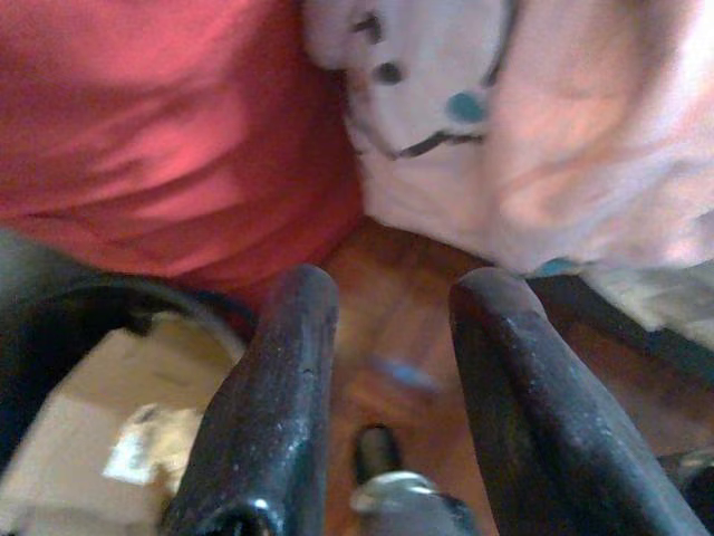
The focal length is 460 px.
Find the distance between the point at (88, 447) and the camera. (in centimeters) 46.7 cm
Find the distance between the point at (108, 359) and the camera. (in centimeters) 46.6 cm
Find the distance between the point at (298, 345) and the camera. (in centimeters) 7.0 cm
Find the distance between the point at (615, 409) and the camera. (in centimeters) 6.0 cm
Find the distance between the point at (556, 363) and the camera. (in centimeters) 6.5 cm
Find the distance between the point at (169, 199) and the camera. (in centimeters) 30.3 cm
